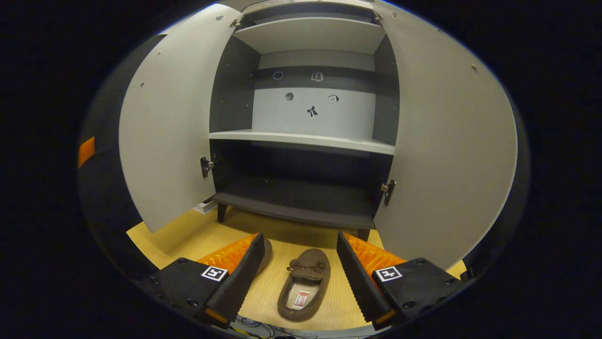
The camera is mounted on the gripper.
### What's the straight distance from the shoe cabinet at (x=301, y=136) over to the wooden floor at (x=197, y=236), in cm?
43.3 cm

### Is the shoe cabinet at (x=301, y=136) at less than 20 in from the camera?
yes

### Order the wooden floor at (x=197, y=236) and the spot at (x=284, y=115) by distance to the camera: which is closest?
the wooden floor at (x=197, y=236)

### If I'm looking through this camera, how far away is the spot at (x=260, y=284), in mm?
234 mm

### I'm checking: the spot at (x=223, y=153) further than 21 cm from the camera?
yes

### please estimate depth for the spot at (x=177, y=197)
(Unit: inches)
10.0 in

